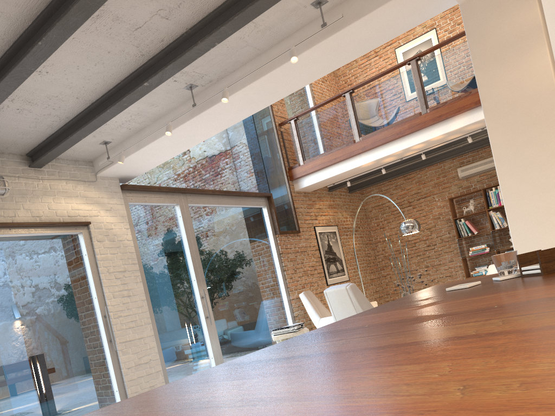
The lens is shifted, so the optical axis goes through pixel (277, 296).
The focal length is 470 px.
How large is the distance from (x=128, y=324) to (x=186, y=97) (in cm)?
260

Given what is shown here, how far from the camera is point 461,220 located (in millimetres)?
9822

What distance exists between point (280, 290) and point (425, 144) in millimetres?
3332

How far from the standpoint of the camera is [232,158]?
8.53 metres

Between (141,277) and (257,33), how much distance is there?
3201mm

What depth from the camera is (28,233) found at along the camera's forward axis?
4817 mm

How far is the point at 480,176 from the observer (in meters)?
9.61

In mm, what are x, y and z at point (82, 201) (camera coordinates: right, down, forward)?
(-2199, -1062, 5318)

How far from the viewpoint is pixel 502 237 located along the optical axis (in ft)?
31.2

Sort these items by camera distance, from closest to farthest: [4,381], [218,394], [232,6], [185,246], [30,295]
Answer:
[218,394] < [232,6] < [4,381] < [30,295] < [185,246]

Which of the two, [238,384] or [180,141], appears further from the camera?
[180,141]

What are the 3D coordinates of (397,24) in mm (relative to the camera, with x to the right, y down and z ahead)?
(915, -2078, 3616)

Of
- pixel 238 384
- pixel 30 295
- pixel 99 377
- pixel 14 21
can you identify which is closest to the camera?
pixel 238 384

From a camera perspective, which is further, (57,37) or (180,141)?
(180,141)

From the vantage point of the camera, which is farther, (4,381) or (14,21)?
(4,381)

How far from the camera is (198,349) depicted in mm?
6421

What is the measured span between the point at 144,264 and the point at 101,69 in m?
2.71

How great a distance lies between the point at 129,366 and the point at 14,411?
49.9 inches

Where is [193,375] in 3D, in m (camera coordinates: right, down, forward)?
(-0.19, 0.18, 1.05)

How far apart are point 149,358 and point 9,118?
2882 mm

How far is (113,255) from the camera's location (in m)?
5.51

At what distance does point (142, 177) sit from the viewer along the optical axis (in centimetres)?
683

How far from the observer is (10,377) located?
450 centimetres
